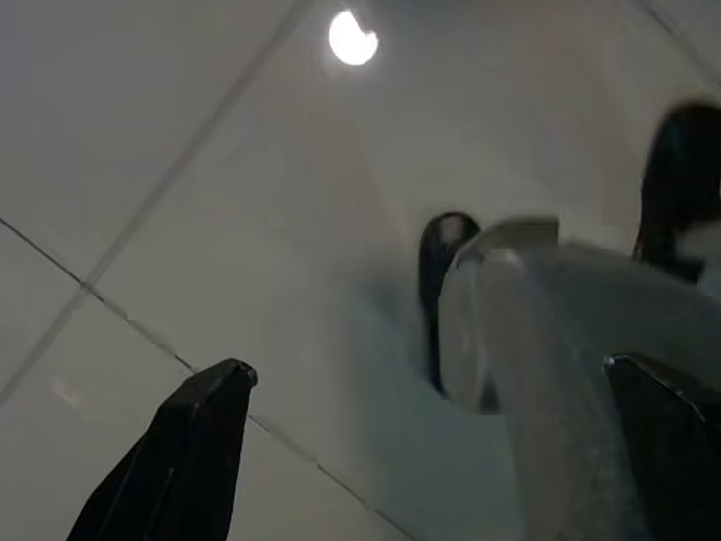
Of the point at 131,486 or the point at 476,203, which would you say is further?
the point at 476,203

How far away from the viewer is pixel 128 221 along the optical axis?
0.584 metres

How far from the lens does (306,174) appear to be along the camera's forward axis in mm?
586

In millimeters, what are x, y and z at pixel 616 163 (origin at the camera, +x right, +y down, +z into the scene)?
(247, -103, 582)

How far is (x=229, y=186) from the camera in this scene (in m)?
0.584

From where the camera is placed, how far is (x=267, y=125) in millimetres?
578

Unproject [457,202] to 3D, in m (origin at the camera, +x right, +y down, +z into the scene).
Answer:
(0.095, -0.066, 0.594)

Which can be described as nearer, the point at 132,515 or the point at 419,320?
the point at 132,515

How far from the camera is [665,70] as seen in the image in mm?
576

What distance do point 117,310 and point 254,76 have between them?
0.857 feet

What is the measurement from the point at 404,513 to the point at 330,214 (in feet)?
1.080

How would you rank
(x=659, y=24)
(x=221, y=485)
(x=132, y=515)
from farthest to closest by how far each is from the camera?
(x=659, y=24) > (x=221, y=485) > (x=132, y=515)

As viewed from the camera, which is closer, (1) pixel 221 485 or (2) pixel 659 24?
(1) pixel 221 485

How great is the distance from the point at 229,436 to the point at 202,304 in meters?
0.516

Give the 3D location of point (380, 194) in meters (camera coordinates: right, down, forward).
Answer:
(0.019, -0.073, 0.590)

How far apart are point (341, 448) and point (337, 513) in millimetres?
75

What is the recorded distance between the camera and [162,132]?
57.3 centimetres

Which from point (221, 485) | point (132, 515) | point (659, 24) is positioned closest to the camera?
point (132, 515)

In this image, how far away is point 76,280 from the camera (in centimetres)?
58.7

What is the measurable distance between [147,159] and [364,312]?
252 mm

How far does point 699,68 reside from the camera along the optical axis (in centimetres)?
57.9

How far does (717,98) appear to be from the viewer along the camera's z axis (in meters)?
0.584

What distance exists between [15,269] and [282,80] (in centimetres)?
31.2
